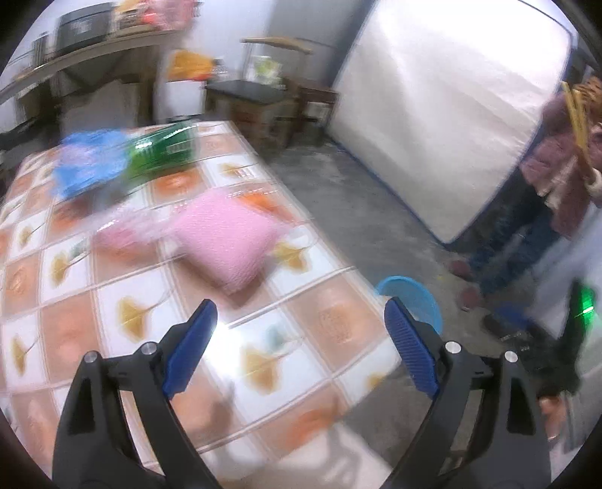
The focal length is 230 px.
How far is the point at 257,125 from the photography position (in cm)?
96.0

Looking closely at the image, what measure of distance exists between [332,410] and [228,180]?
342 millimetres

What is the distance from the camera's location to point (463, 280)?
1.080 m

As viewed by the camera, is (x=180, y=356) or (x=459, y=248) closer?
(x=180, y=356)

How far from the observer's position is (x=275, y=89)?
1075 millimetres

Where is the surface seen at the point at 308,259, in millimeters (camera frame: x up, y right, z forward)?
(-24, 9, 287)

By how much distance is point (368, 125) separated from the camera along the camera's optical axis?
4.687 feet

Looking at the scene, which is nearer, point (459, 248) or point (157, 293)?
point (157, 293)

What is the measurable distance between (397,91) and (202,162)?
1.404 meters

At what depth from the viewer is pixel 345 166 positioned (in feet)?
4.941

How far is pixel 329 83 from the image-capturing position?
1.602 meters

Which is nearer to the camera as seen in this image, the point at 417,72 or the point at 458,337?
the point at 458,337

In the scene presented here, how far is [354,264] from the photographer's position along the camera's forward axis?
0.955m

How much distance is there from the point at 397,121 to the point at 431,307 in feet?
3.832

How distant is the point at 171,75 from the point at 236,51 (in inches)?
26.79

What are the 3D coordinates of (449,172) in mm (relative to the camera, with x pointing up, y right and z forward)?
(385, 838, 1081)

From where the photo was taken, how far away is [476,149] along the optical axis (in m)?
0.909

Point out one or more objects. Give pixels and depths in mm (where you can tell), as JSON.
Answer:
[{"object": "orange-and-white tiled-pattern cloth", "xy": [124, 339], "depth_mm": 159}, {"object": "soft pink crumpled bag", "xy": [226, 237], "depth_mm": 213}, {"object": "green shiny packet", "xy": [162, 151], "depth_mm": 293}, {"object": "blue plastic wrapper", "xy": [90, 162]}]
